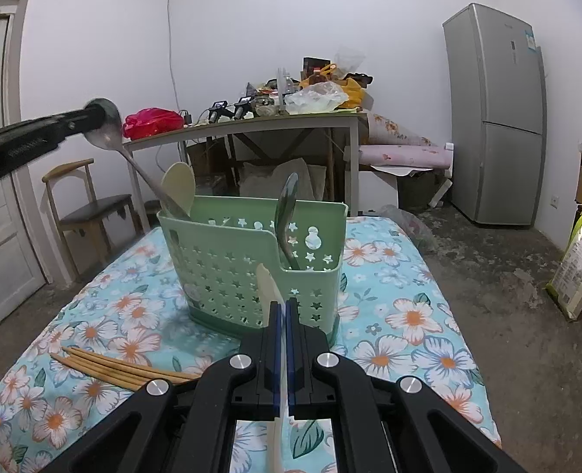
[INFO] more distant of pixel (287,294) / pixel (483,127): Pixel (483,127).
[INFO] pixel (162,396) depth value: 0.058 m.
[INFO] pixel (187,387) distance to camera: 0.068 m.
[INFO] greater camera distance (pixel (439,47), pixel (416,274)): Pixel (439,47).
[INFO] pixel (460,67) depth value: 1.428 m.
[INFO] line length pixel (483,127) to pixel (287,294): 1.863 m.
